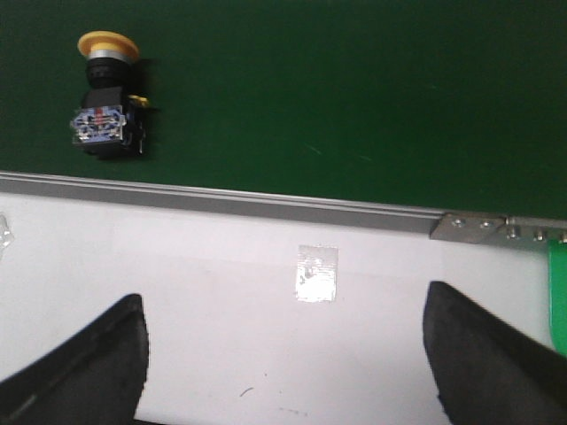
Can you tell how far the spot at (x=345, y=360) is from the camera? About 311 mm.
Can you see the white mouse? No.
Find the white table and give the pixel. (x=229, y=293)
